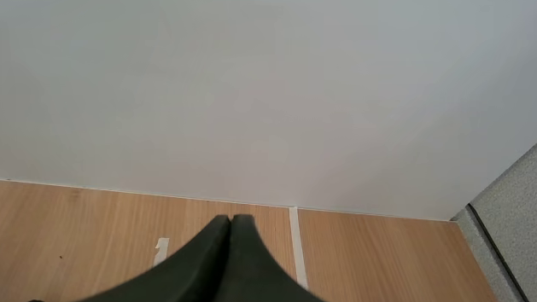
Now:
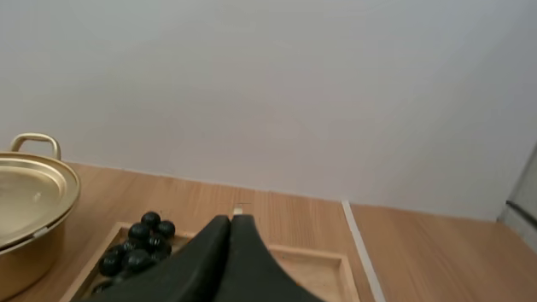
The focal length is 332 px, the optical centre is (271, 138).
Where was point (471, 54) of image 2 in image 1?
[476, 69]
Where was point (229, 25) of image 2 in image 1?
[119, 15]
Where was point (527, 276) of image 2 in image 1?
[464, 301]
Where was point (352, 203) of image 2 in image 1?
[300, 209]
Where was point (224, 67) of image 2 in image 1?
[122, 73]
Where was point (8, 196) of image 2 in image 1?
out of view
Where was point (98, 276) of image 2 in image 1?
out of view
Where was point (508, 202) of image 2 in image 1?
[468, 205]
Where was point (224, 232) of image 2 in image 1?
on the gripper
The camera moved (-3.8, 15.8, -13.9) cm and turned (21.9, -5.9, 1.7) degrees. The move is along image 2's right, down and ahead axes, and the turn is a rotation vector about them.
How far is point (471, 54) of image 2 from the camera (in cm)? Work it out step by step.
Same point in image 1: (476, 69)
Lens distortion: small
With the camera's turn undone = (476, 69) rotated by (-21.9, 5.9, -1.7) degrees = (524, 190)
Disparity in y = 190 − 54 = 136 px
Pixels from centre = 190 − 138 = 52 px
Depth = (focal length × move down − pixels from centre × move ahead) / disparity = (332 × 15.8 − 52 × (-13.9)) / 136 = (5245.6 − (-722.8)) / 136 = 5968.4 / 136 = 43.9 cm
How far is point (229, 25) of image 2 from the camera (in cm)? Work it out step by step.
Same point in image 1: (119, 15)
Lens distortion: small
With the camera's turn undone = (119, 15) rotated by (-21.9, 5.9, -1.7) degrees = (165, 153)
Disparity in y = 153 − 25 = 128 px
Pixels from centre = 153 − 138 = 15 px
Depth = (focal length × move down − pixels from centre × move ahead) / disparity = (332 × 15.8 − 15 × (-13.9)) / 128 = (5245.6 − (-208.5)) / 128 = 5454.1 / 128 = 42.6 cm
